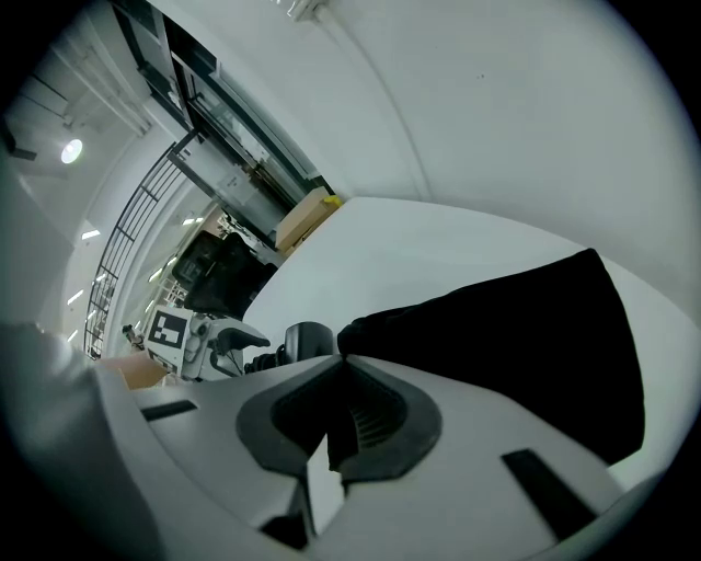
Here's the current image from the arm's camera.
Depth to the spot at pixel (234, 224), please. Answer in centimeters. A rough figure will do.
263 cm
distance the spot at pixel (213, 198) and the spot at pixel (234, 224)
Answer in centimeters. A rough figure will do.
60 cm
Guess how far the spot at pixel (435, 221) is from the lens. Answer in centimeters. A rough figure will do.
30 cm
